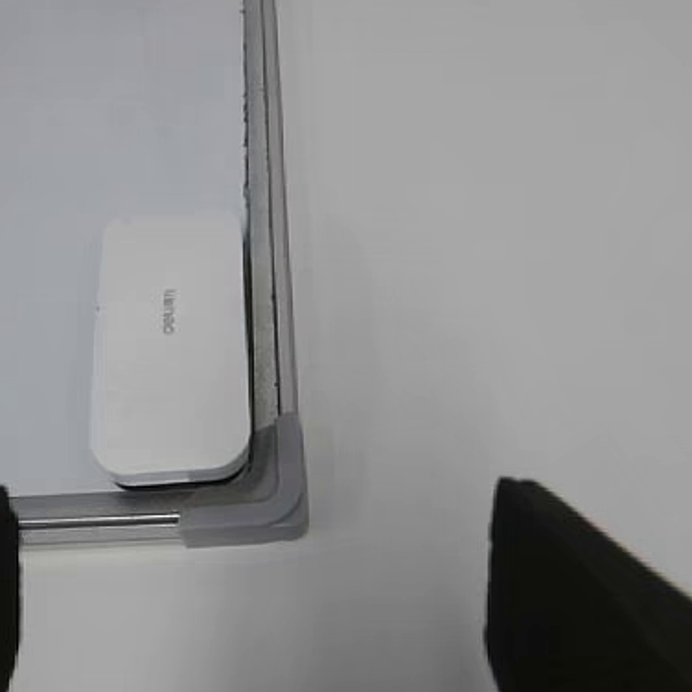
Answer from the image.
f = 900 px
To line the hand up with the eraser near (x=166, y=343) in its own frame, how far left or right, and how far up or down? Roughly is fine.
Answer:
You'd move 3 cm to the left and 7 cm down.
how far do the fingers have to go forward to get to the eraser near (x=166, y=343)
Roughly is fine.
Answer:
I'd say 23 cm.
